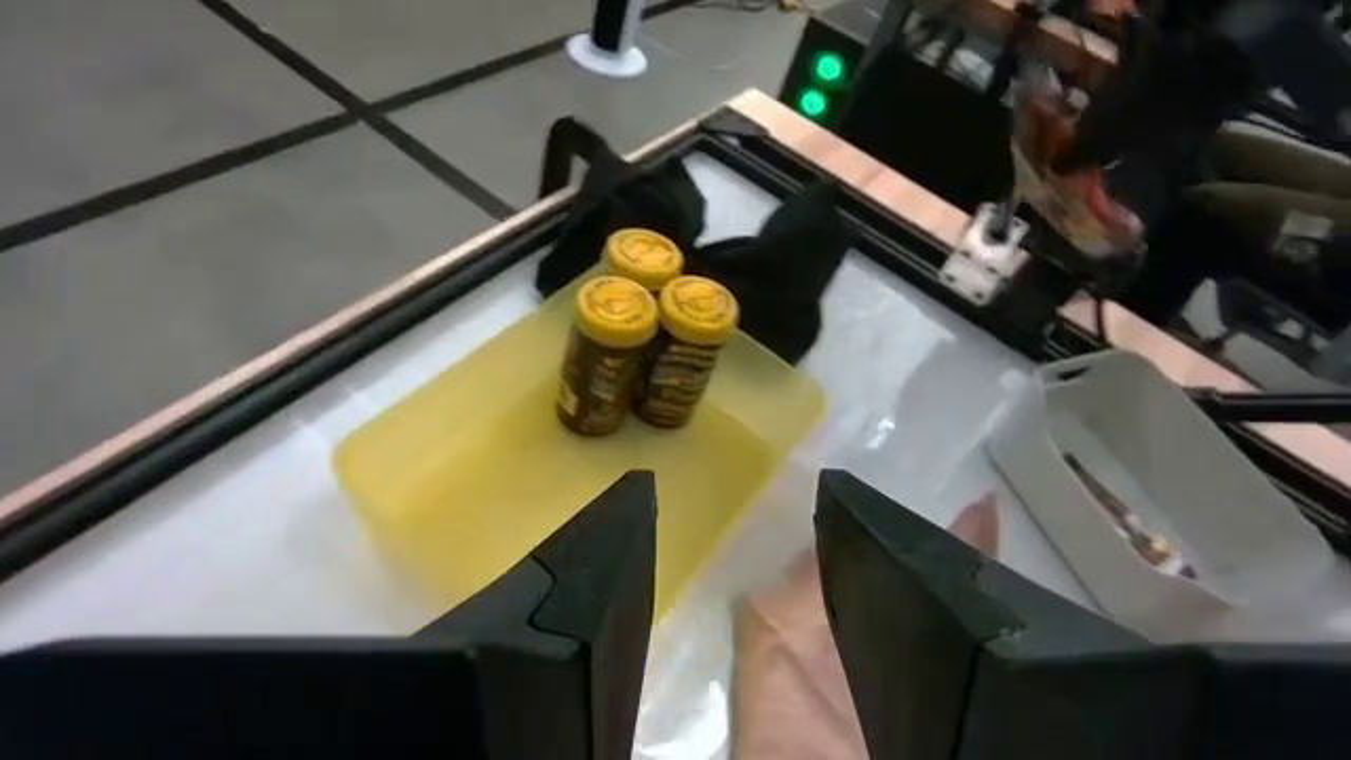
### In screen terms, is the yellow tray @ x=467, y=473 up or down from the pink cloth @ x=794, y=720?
Up.

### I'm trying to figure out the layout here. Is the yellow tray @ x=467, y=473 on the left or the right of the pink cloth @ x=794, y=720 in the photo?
Left.

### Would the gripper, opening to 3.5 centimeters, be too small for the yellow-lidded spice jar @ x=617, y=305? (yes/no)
Yes.

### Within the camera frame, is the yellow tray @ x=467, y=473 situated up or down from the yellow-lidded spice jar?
Down.

